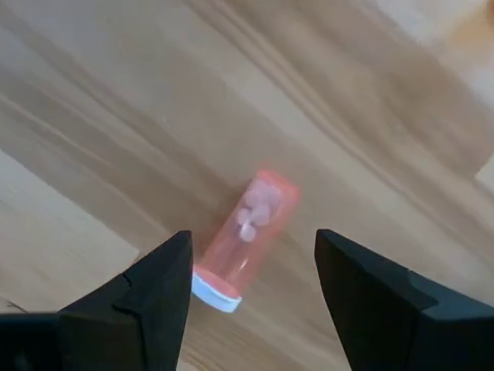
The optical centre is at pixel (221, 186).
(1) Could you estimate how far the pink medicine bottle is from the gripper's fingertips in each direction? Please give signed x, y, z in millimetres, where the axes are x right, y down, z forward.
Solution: [-11, 21, 56]
